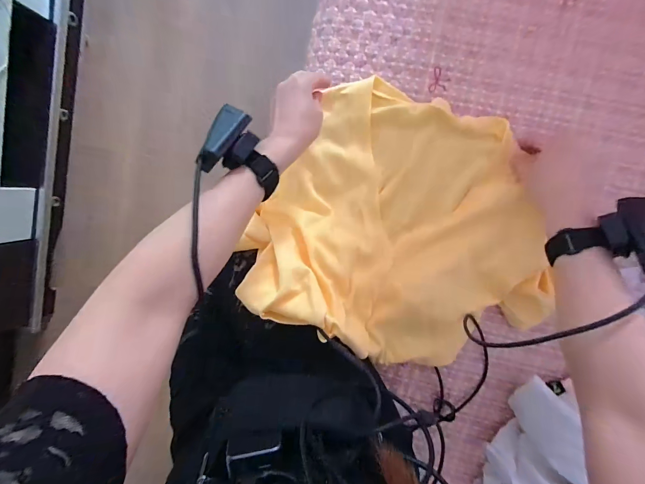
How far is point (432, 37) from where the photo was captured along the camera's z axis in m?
0.424

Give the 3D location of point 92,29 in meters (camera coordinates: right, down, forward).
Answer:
(-0.797, -0.733, 1.039)

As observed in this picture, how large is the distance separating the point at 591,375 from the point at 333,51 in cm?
49.0

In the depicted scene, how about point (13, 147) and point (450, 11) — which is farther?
point (13, 147)

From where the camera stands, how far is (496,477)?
525 mm

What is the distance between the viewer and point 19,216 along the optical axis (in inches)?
38.86

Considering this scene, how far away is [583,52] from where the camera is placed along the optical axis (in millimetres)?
416

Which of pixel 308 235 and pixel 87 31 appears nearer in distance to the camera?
pixel 308 235

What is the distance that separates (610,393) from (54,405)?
0.399 metres

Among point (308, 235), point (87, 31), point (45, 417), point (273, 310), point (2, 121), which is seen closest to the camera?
point (45, 417)

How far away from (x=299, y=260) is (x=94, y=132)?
3.720ft

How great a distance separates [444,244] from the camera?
1.507 ft

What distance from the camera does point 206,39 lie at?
3.739 feet

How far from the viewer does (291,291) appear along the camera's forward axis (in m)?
0.388

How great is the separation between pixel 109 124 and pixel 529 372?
1.421 meters

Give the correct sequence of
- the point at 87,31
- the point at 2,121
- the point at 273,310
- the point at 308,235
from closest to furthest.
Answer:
the point at 273,310 → the point at 308,235 → the point at 2,121 → the point at 87,31

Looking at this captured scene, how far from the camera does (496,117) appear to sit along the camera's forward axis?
0.422 metres

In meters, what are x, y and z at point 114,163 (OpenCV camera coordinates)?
(-0.783, -0.297, 1.132)

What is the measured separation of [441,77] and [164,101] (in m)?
1.086

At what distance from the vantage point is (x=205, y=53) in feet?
3.788

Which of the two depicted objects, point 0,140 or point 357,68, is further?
point 0,140

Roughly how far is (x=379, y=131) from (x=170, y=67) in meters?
1.071

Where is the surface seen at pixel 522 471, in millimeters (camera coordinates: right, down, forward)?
(306, 350, 459)
